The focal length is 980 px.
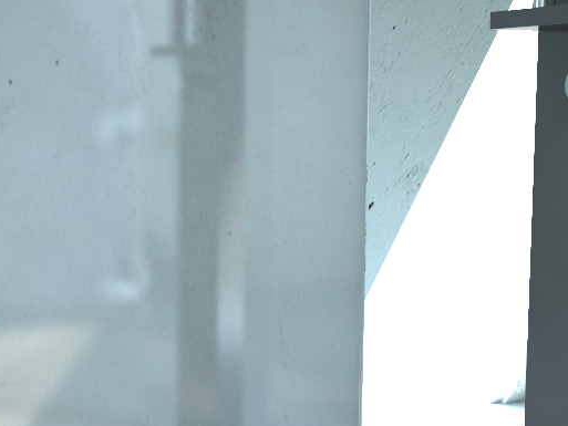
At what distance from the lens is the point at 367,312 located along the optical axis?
168 cm

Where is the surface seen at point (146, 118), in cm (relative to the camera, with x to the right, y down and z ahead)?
(-21, -14, 148)

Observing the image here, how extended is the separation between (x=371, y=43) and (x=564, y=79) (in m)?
0.52

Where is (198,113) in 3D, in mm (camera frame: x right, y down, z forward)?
(-132, -155, 1514)

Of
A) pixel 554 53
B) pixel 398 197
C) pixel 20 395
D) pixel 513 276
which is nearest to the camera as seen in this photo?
pixel 554 53

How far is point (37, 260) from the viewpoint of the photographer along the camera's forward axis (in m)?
1.43

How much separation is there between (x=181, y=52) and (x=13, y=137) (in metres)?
0.29

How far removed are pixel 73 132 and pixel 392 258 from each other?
55 centimetres

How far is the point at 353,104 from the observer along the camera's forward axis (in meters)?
1.64

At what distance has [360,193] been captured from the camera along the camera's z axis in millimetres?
1663

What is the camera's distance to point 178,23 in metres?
1.48

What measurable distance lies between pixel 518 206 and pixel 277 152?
42 centimetres

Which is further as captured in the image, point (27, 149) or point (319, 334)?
point (319, 334)

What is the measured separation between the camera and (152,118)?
1.48 m

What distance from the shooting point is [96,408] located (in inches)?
59.0

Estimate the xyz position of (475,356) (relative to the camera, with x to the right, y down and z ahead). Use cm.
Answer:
(27, 20, 142)

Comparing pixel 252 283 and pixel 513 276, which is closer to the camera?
pixel 513 276

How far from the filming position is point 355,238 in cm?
167

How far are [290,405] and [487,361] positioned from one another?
0.39m

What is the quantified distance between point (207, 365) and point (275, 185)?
1.01 feet

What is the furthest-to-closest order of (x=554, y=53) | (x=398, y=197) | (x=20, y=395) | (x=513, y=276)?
(x=398, y=197)
(x=20, y=395)
(x=513, y=276)
(x=554, y=53)

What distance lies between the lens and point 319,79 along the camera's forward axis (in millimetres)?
1602

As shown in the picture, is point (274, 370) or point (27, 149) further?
point (274, 370)
